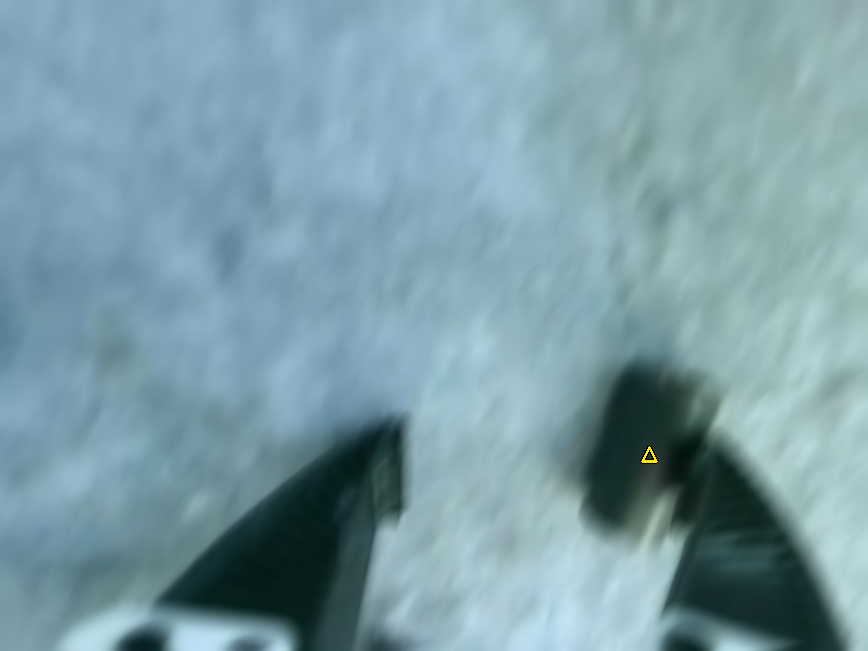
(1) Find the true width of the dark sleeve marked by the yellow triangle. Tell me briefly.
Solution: Around 0.018 m across.
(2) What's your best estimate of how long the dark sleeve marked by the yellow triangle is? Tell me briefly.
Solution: 0.035 m, roughly.
